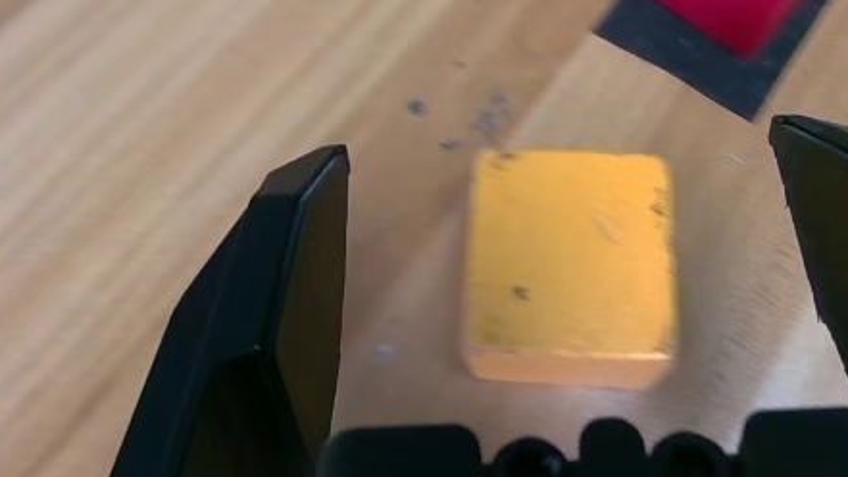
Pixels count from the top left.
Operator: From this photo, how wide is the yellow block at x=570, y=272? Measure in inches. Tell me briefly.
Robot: The physical width of the yellow block at x=570, y=272 comes out to 1.5in.
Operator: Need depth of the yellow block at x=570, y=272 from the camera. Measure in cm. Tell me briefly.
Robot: The distance from the camera to the yellow block at x=570, y=272 is 13.9cm.
